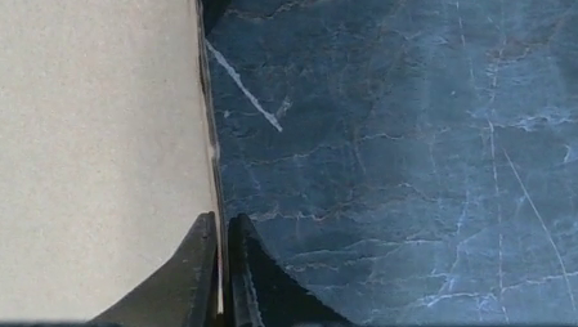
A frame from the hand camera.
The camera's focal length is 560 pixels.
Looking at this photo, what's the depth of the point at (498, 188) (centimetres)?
20.9 centimetres, roughly.
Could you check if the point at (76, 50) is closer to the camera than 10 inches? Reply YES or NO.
YES
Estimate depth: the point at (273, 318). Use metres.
The point at (273, 318) sits about 0.080 metres away.
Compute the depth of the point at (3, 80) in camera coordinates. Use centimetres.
Looks like 19.8 centimetres.
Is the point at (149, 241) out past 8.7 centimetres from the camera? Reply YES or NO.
YES
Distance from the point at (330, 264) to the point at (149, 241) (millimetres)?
I'd say 69 millimetres.
